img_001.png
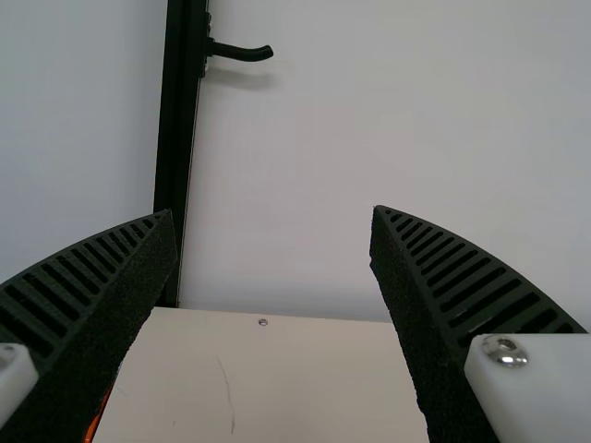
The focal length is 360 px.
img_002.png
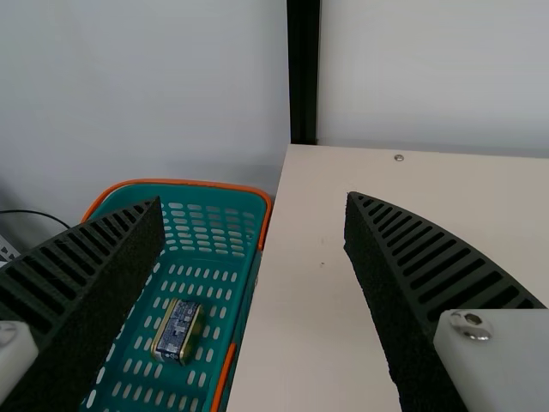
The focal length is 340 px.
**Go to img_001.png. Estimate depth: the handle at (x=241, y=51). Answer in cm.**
49.0

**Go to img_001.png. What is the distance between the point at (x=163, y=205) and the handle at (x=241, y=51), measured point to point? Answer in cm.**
24.2

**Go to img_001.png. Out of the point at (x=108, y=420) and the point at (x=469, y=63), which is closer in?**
point at (x=108, y=420)

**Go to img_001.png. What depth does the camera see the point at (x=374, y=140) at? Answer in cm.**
56.7

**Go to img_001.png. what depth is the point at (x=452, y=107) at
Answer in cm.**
57.0

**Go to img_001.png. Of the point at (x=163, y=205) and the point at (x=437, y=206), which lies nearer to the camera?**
point at (x=163, y=205)

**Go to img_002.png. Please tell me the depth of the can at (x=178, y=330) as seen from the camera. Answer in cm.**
52.3

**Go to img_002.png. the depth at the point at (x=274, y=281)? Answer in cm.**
38.0

